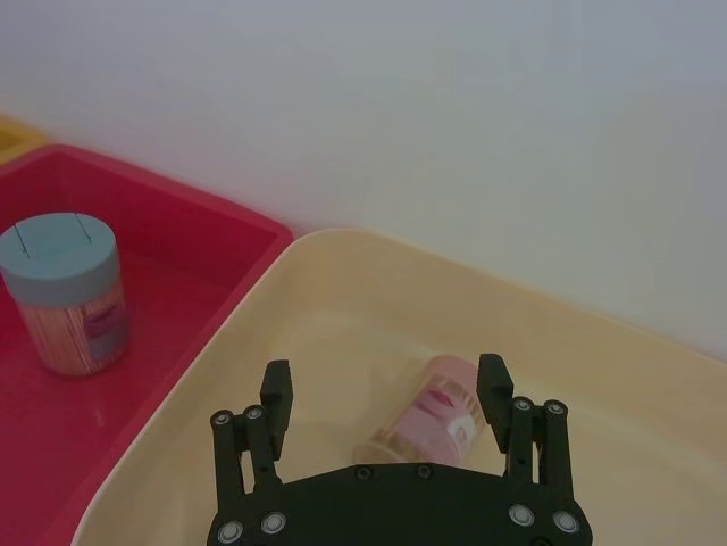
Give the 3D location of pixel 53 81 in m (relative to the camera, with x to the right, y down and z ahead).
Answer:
(-0.213, -0.131, 0.301)

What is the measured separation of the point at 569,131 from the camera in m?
0.224

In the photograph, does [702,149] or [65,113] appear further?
[65,113]

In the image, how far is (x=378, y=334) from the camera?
1.054ft

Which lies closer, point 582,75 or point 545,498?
point 545,498

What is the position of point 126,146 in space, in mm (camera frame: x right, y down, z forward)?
(-170, -90, 315)

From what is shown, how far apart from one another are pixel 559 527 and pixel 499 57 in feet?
0.656

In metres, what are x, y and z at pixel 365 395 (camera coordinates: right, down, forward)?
(0.000, 0.079, 0.288)

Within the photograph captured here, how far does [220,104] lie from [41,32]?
0.414ft

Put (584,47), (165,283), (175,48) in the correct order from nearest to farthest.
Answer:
(584,47), (175,48), (165,283)

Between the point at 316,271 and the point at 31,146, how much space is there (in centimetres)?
20.2

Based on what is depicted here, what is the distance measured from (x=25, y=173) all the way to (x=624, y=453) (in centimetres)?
42.5

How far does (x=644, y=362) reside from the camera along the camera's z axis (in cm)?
28.1

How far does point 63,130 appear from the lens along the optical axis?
324 millimetres

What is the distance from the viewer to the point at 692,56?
0.625 feet

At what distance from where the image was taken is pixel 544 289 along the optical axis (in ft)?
0.917

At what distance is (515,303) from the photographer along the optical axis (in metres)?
0.287

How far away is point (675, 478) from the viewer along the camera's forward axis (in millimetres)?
287

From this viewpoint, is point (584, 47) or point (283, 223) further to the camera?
point (283, 223)

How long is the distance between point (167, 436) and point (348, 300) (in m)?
0.159

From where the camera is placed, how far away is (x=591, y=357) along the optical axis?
29.2 centimetres

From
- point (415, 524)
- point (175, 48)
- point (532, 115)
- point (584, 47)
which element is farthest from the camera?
point (175, 48)

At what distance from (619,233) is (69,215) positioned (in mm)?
293
